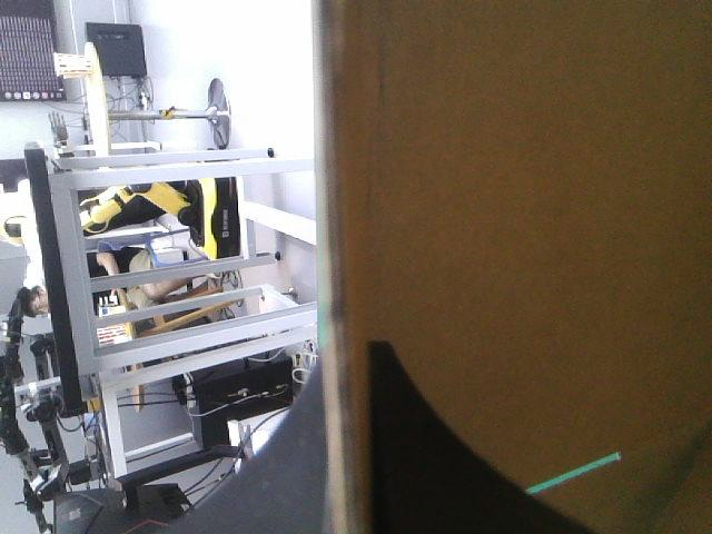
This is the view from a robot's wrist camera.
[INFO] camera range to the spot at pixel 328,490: 0.07 meters
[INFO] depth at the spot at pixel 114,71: 5.03 meters
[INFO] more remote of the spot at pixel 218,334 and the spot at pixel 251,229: the spot at pixel 251,229
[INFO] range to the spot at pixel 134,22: 5.17 meters
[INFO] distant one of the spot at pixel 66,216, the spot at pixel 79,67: the spot at pixel 79,67
